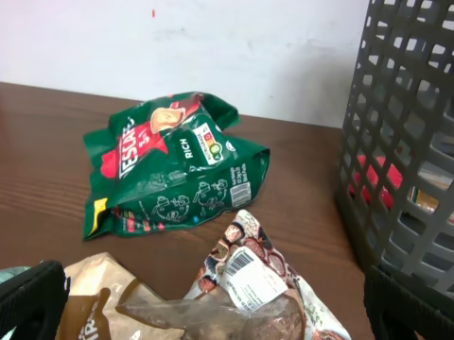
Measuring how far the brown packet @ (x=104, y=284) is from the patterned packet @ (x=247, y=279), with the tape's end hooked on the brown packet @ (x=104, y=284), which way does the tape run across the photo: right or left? Right
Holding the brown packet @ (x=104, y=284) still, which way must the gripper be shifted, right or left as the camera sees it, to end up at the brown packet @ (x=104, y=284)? Left
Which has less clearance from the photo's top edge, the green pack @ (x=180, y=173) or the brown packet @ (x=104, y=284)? The green pack
